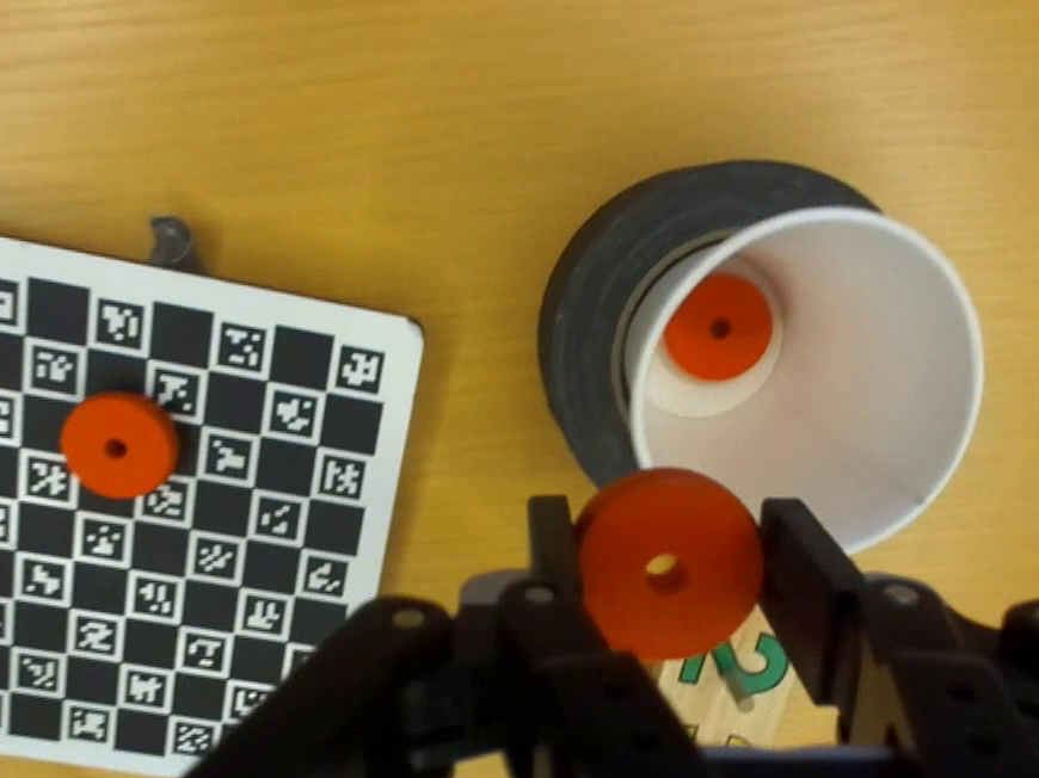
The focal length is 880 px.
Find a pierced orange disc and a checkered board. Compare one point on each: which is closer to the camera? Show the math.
Pierced orange disc: at (668, 535), depth ≈ 16.0 cm
Checkered board: at (131, 612), depth ≈ 32.4 cm
Compare the depths: 16.0 < 32.4
Closer to the camera: pierced orange disc
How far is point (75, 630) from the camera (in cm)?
32.5
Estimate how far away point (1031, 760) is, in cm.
8.6
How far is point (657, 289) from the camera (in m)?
0.254
